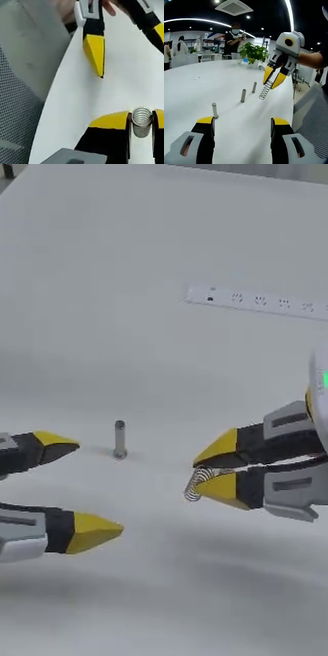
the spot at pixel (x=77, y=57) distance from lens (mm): 332
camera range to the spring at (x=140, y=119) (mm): 117
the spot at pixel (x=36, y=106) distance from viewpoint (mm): 290
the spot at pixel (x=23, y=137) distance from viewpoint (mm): 260
